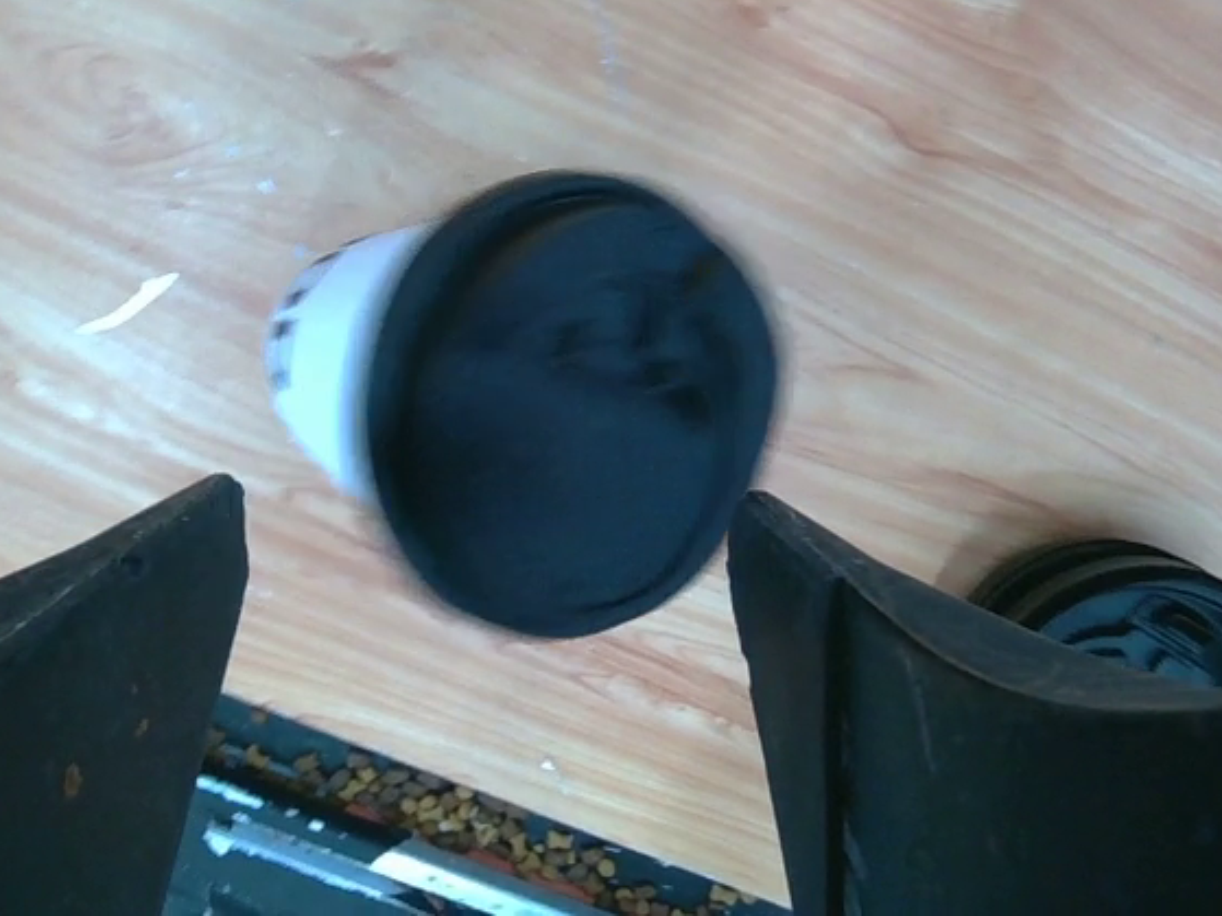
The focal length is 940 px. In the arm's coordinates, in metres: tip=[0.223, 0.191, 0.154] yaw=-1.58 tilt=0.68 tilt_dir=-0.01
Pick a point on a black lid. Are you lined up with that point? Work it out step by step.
Black lid: at (573, 359)
Spot straight below the gripper: (488, 476)
Error right in the picture ≈ 0.015 m
Error up in the picture ≈ 0.019 m
Picture right, in the arm's axes = (cos(yaw), sin(yaw)) = (cos(-1.58), sin(-1.58)) = (-0.009, -1.000)
Picture up, in the arm's axes = (-sin(yaw), cos(yaw)) = (1.000, -0.009)
Move = error right · picture right + error up · picture up = 0.015 · (-0.009, -1.000) + 0.019 · (1.000, -0.009) = (0.019, -0.015) m
New position = tip + move = (0.223, 0.191) + (0.019, -0.015) = (0.242, 0.176) m
Length of the move = √(0.019² + (-0.015)²) = 0.024 m
Lined up (within 0.02 m)? 0.024 ≥ 0.02, so no
